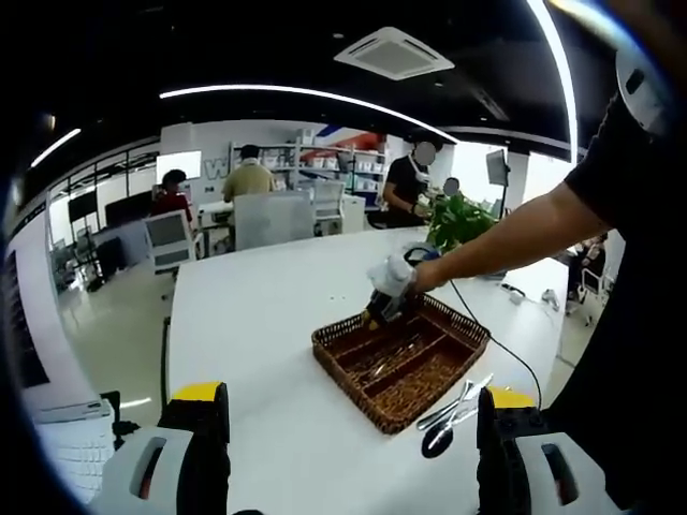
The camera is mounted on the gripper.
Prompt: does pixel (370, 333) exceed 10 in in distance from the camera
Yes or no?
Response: Yes

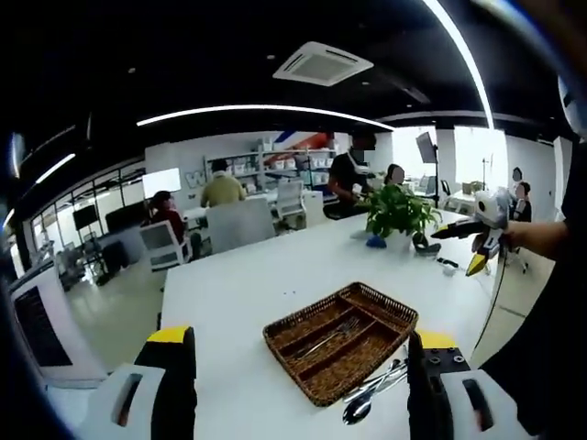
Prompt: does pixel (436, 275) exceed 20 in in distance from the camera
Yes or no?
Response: Yes

